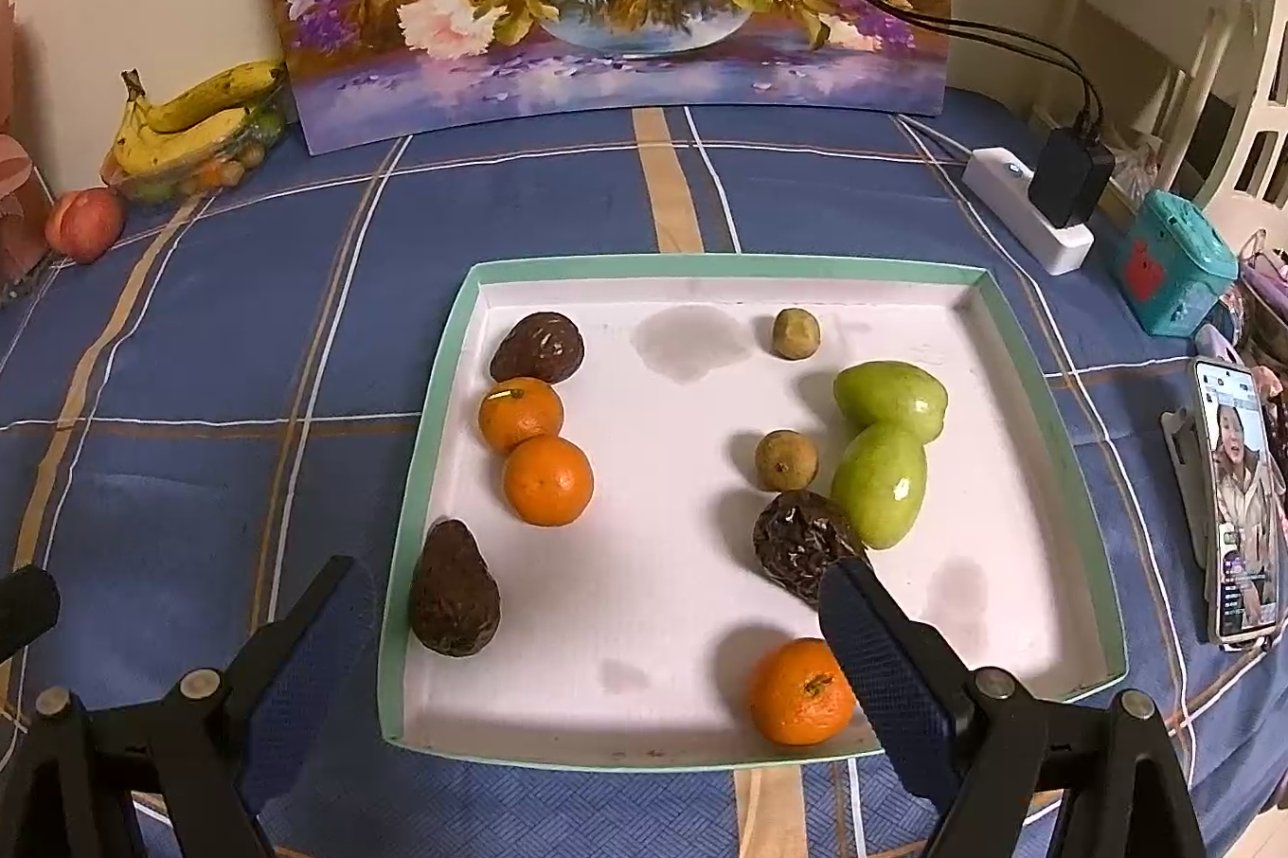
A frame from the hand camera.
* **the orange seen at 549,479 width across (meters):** 0.035
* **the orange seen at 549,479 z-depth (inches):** 8.5
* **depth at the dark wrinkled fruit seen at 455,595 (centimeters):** 19.1
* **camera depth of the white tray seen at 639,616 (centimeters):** 20.9
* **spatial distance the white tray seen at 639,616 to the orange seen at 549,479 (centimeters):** 6.3
